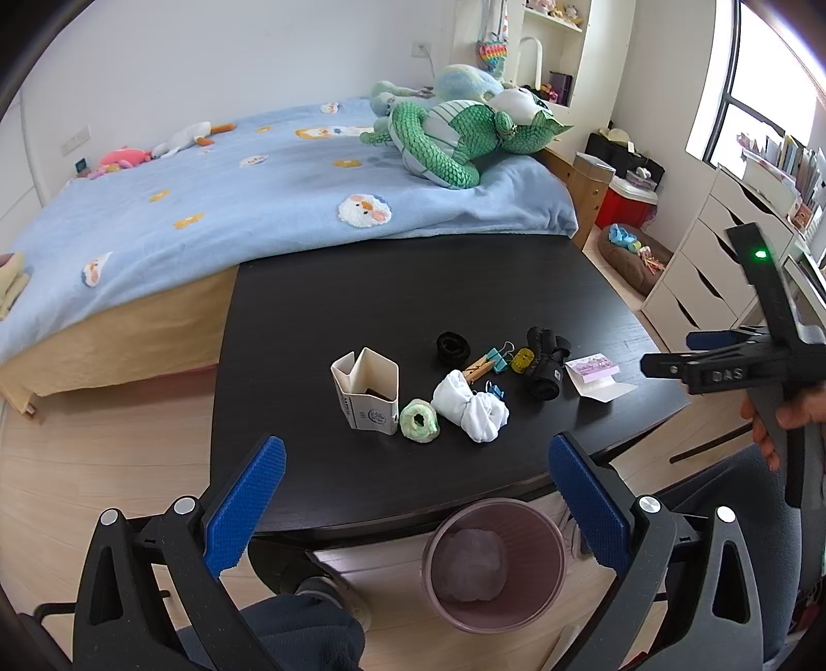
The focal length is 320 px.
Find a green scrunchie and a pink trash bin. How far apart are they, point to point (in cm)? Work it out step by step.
Green scrunchie: at (417, 420), depth ≈ 28.2 cm
Pink trash bin: at (537, 558), depth ≈ 41.3 cm
Gap across the image ≈ 34.1 cm
Depth gap = 41.3 - 28.2 = 13.1 cm
Total distance = √(gap across the image² + depth gap²) = √(34.1² + 13.1²) = 36.5 cm
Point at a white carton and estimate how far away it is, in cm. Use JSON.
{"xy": [371, 371], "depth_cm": 26.3}
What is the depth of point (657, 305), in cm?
94.2
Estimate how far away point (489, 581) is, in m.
0.471
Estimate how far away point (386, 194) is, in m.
0.481
